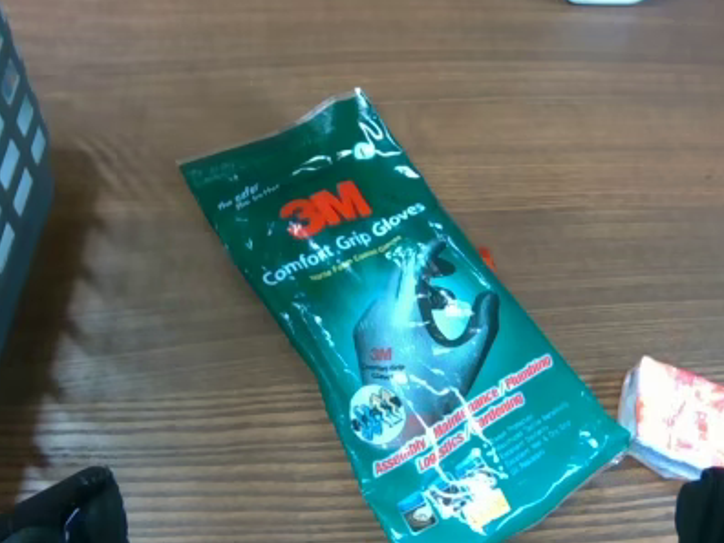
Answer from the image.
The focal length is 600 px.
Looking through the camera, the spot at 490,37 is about 0.505 m away.
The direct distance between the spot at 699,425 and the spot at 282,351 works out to 0.239 m.
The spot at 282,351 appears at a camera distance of 0.350 m.
